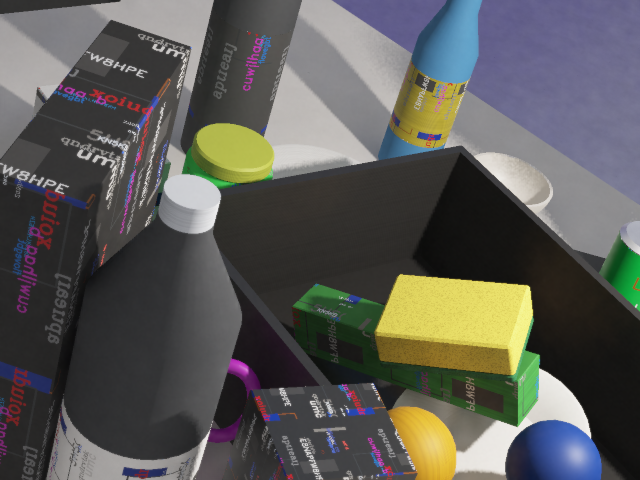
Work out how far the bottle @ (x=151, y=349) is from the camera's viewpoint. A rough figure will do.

725 mm

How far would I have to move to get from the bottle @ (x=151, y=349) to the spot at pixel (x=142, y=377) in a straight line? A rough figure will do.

19 mm

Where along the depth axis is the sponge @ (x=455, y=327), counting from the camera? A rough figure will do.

982 mm

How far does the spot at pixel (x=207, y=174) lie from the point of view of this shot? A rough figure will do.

1117 mm

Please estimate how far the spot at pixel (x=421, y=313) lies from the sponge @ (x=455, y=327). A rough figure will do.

30 mm

